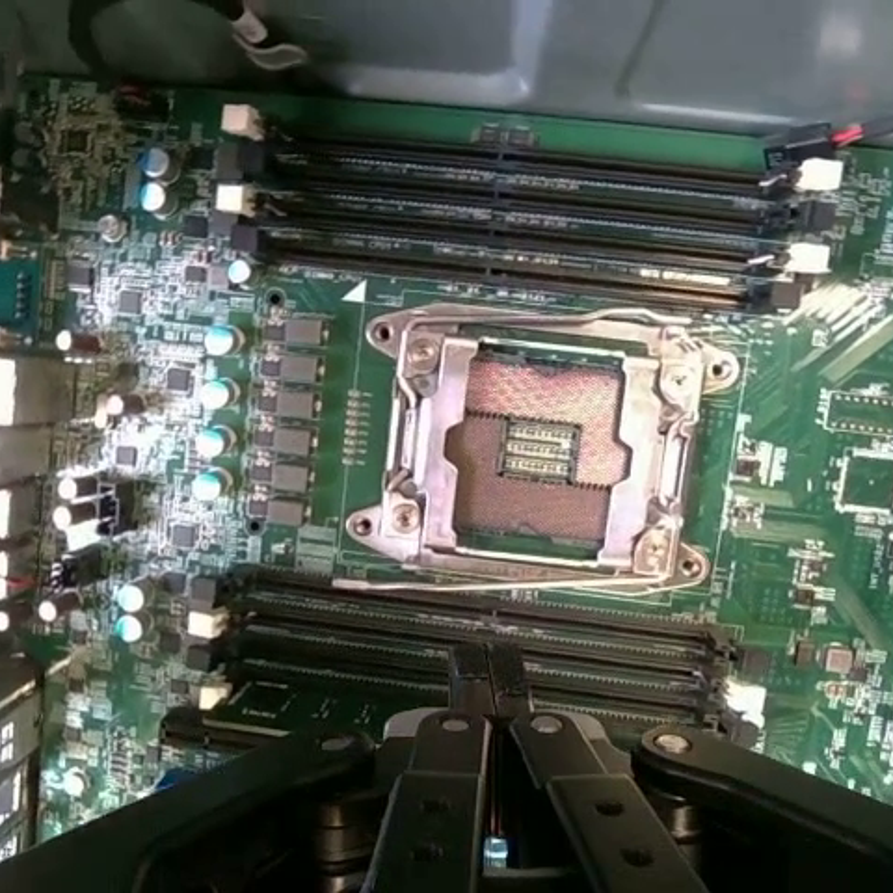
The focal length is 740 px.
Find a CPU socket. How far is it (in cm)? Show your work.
Position in the image: (544, 449)
Endpoints: (390, 427), (688, 459)
Size in the image = sqrt((688 - 390)**2 + (459 - 427)**2) = 300 px
Real size ~ 8.2 cm
Distance = focal length * real size / size in the image = 740 * 8.2 / 300 = 20.2 cm
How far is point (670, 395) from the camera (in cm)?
19.7
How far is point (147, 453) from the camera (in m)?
0.216
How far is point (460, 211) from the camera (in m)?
0.202
